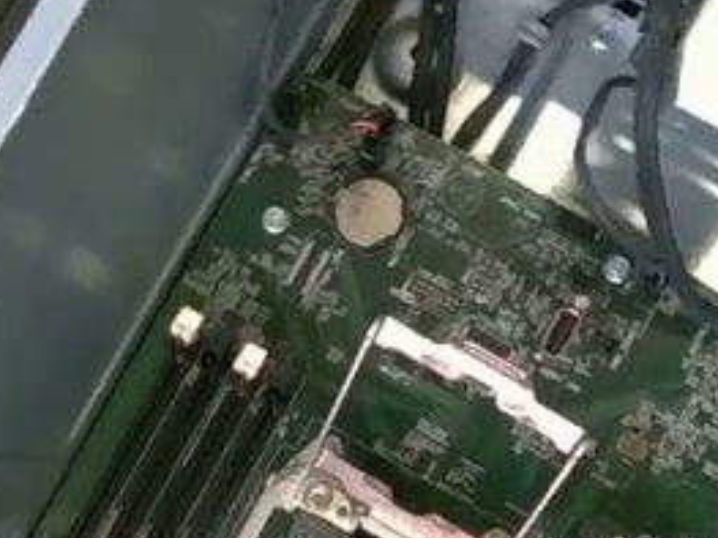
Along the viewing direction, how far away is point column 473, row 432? 30.9 cm.
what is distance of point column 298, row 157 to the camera 32.8 cm.
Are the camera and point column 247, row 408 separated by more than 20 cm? Yes.
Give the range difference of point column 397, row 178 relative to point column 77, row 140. 11.3 cm.
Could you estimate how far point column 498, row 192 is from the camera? 32.2 cm.
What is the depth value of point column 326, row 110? 33.0 cm.
